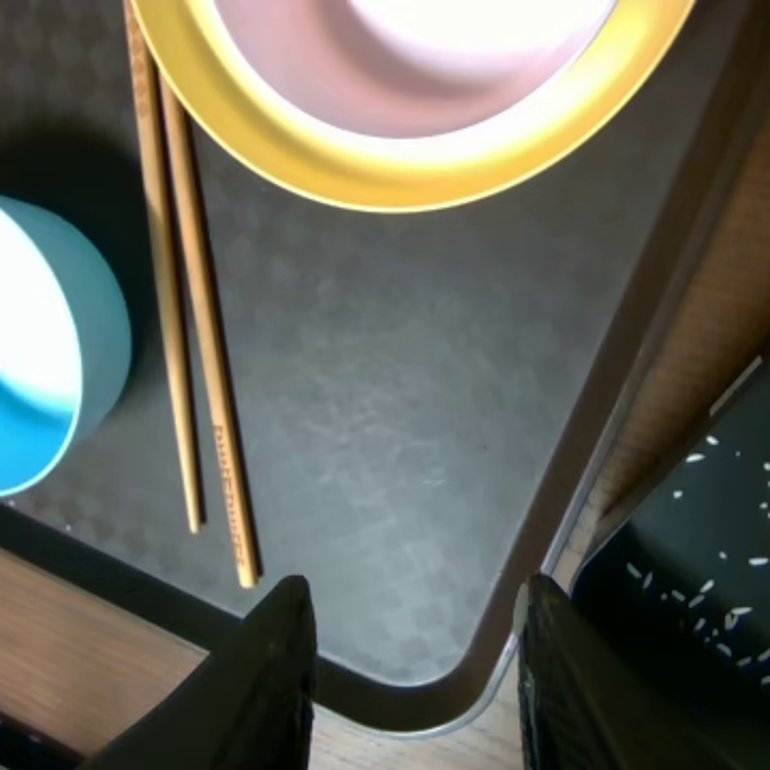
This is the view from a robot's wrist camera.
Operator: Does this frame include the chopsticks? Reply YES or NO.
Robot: YES
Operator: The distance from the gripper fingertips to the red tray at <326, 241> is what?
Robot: red tray not found
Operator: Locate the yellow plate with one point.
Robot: <373, 182>
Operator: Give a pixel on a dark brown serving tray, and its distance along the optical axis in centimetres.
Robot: <416, 428>, 26.2 cm
